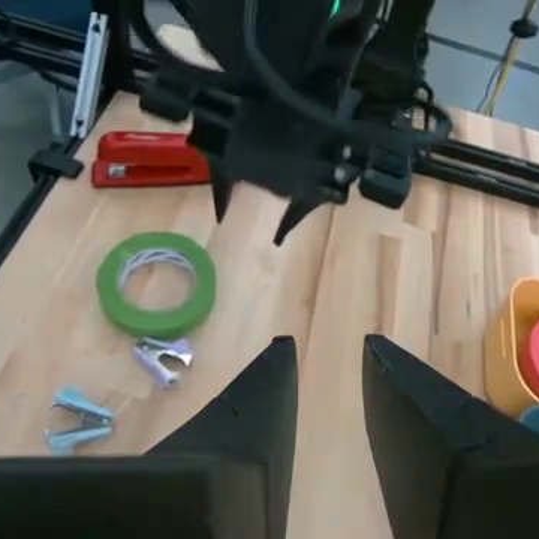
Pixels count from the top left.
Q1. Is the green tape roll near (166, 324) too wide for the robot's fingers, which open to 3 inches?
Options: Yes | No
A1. Yes

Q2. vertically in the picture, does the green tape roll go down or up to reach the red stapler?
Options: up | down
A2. up

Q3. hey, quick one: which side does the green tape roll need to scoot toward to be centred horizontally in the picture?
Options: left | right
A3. right

